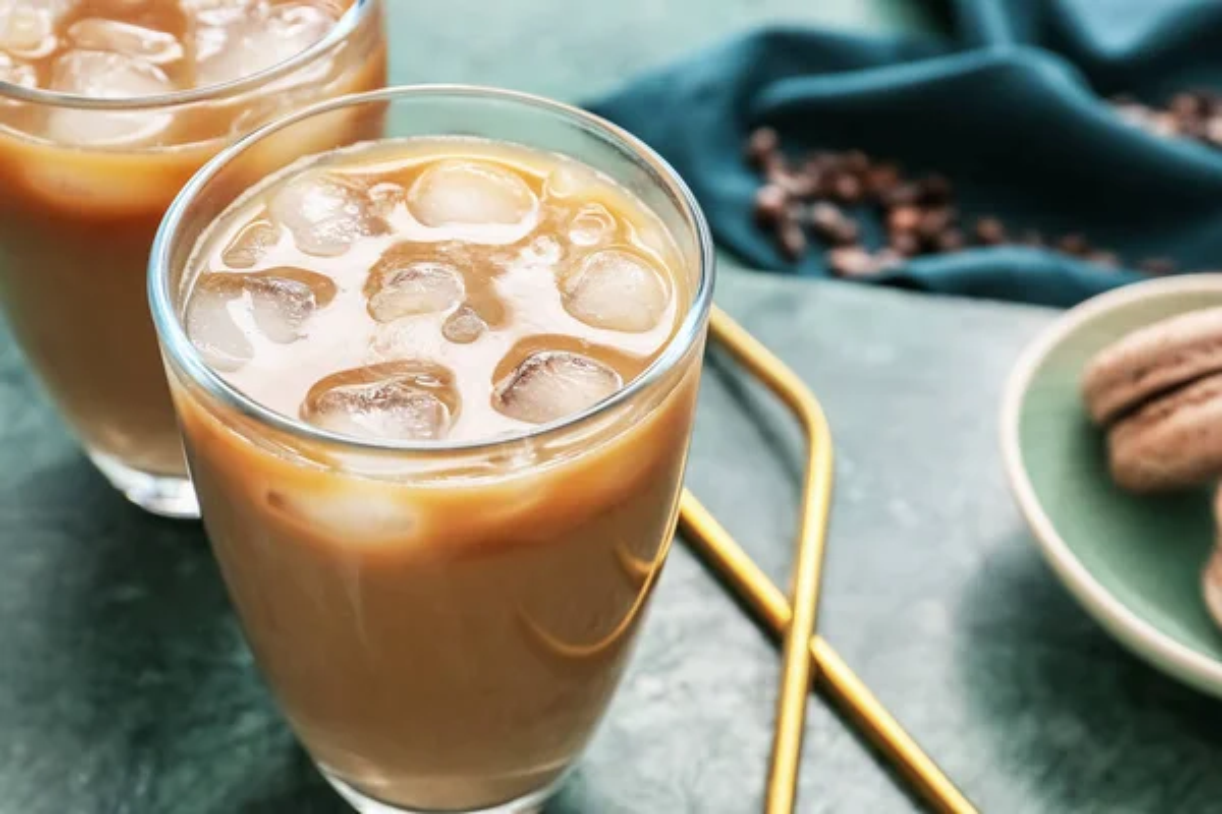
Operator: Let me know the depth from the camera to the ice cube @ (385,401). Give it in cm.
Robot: 38.1 cm.
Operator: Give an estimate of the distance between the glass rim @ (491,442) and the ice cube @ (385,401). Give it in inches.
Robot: 1.1 in.
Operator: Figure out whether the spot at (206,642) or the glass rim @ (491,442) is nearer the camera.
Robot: The glass rim @ (491,442).
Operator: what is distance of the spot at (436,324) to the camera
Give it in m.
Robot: 0.395 m.
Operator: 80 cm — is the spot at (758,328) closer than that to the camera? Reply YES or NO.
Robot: YES.
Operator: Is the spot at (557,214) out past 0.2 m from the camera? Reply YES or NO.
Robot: YES.
